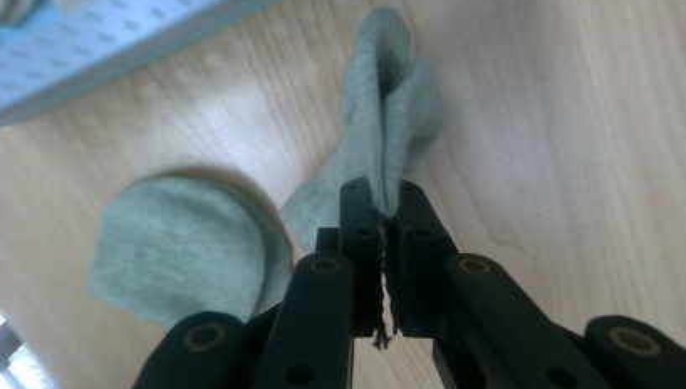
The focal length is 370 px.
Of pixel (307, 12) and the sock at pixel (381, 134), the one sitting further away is pixel (307, 12).
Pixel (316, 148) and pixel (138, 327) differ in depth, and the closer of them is pixel (316, 148).
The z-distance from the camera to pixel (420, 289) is three inches.
